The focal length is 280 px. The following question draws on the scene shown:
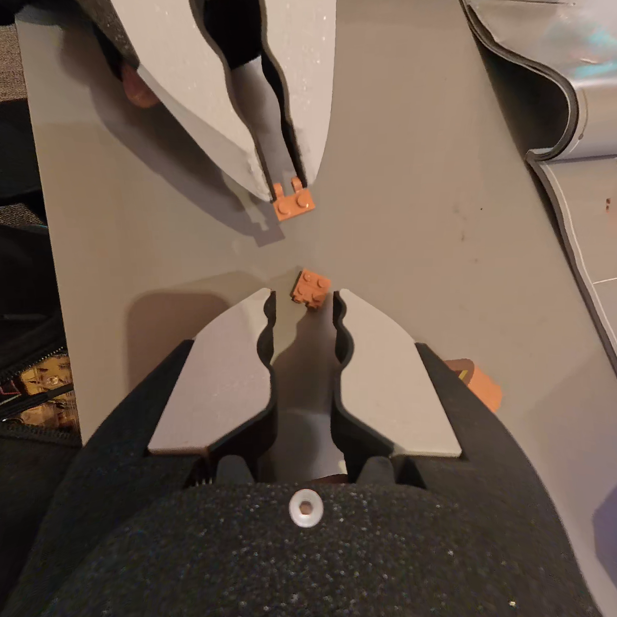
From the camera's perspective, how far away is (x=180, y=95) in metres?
0.091

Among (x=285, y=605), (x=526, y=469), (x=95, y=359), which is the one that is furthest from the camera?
(x=95, y=359)

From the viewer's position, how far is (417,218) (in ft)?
0.587

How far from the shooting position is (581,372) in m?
0.174

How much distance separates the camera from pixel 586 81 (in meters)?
0.178

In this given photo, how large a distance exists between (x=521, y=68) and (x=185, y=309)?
1.022 feet

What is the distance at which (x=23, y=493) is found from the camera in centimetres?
12.8

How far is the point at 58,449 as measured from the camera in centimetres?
14.0

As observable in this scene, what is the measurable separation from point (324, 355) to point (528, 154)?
0.679ft

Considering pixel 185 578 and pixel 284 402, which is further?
pixel 284 402

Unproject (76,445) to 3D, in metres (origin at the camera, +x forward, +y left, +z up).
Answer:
(0.145, 0.121, -0.072)

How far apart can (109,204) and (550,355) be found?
0.264 metres

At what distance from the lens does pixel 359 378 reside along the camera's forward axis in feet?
0.264

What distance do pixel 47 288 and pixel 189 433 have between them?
0.690 ft

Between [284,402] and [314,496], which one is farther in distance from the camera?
[284,402]

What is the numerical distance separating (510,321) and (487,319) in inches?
0.64

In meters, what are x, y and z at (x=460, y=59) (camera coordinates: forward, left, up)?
(0.220, -0.116, 0.189)

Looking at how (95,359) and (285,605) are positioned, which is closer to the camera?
(285,605)

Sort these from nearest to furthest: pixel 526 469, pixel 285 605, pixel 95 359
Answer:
1. pixel 285 605
2. pixel 526 469
3. pixel 95 359

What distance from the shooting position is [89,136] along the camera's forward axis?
152 mm

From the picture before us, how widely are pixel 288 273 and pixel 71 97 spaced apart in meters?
0.153

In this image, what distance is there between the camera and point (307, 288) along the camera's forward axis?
0.484ft

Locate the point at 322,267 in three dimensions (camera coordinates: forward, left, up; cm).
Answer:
(16.0, -0.8, 2.3)
